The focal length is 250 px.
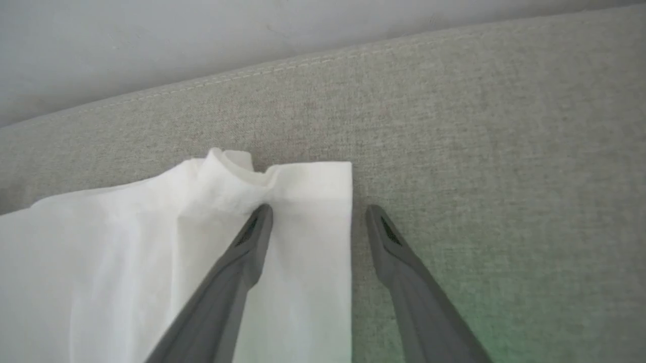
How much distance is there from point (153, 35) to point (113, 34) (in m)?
0.033

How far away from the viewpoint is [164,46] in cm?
22.6

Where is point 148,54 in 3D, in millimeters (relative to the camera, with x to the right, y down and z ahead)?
(-169, -124, 236)

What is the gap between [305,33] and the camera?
8.57 inches

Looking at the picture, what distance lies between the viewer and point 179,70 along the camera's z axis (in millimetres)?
259

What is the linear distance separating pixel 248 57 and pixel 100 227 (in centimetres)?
18.8

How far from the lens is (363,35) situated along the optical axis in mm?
216

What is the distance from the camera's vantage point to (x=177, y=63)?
249 millimetres

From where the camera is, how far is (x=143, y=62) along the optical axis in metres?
0.246

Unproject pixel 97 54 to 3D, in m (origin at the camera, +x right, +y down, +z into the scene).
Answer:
(-0.217, -0.123, 0.229)

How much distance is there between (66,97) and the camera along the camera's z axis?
0.298m

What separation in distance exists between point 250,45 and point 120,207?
0.173 m

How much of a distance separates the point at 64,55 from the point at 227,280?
30.8 cm

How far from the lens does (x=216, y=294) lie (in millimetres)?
69

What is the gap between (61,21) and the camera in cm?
18.6

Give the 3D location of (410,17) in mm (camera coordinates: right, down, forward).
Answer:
(72, -133, 199)
